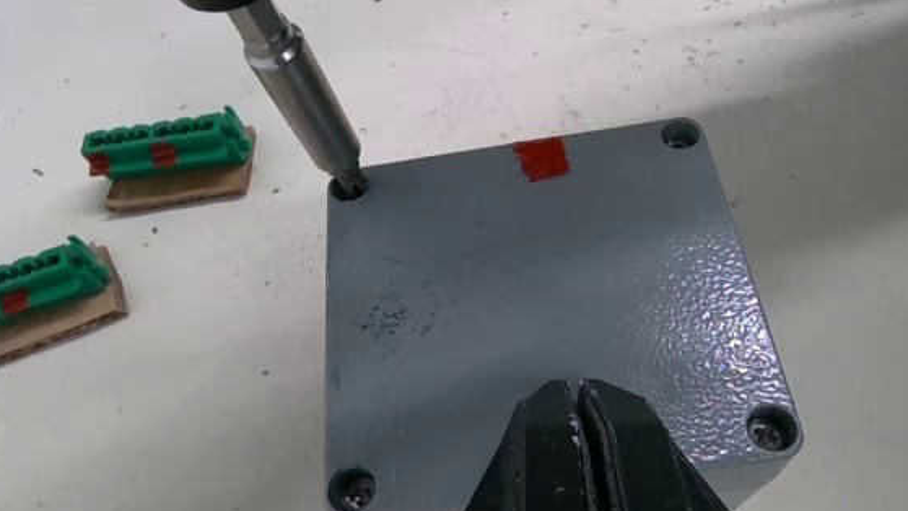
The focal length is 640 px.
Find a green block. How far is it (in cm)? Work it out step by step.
Position in the image: (207, 140)
Endpoints: (85, 156), (248, 133)
Apparent span = √((248 - 85)² + (156 - 133)²) = 165 px
Physical span ≈ 4.9 cm
Depth = focal length × physical span / apparent span = 640 × 4.9 / 165 = 19.0 cm
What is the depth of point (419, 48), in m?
0.225
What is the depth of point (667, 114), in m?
0.205
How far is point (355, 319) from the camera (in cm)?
11.4
